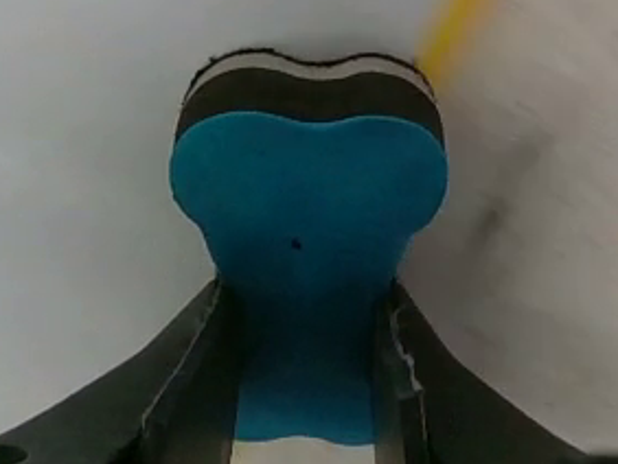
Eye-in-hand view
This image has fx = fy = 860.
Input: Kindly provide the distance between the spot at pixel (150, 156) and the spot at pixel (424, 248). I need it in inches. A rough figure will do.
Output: 2 in
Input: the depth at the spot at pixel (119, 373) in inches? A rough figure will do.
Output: 4 in
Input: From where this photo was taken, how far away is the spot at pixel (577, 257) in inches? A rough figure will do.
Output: 6 in
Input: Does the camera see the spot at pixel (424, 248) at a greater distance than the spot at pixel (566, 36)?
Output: yes
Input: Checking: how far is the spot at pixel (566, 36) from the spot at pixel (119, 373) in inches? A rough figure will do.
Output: 3 in
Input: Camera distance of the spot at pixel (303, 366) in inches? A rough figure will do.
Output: 6 in
